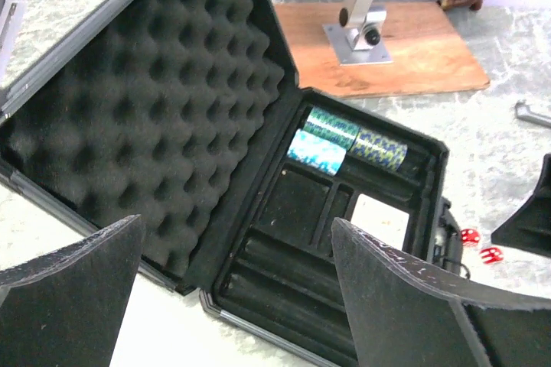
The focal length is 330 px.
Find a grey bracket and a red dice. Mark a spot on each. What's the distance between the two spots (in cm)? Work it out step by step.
Grey bracket: pixel (353, 34), depth ≈ 54.4 cm
Red dice: pixel (491, 254), depth ≈ 42.5 cm
Gap across the image ≈ 36.8 cm
Depth gap = 54.4 - 42.5 = 11.9 cm
Straight-line distance = √(gap across the image² + depth gap²) = √(36.8² + 11.9²) = 38.7 cm
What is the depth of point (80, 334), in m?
0.094
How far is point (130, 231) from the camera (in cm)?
13.2
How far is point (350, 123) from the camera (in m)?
0.448
